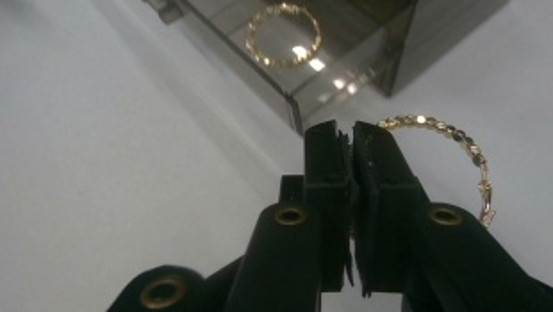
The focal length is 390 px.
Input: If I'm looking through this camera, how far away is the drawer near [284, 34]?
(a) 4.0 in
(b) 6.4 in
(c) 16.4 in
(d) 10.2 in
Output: (d)
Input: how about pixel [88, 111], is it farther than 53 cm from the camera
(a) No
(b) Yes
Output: (a)
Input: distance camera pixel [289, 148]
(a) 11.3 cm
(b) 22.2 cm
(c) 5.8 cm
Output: (b)
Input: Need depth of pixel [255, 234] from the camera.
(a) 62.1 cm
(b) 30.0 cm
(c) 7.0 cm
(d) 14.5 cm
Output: (c)
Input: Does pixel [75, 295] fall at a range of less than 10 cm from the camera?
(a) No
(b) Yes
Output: (a)
